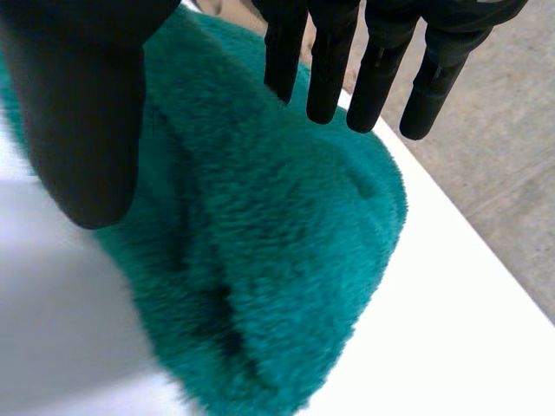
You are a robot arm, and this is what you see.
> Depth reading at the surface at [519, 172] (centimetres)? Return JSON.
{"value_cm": 58.4}
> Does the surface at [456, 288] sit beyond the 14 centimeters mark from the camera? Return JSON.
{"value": true}
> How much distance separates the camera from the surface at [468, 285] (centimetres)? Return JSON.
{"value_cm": 34.7}
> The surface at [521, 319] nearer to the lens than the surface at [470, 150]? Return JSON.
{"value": true}
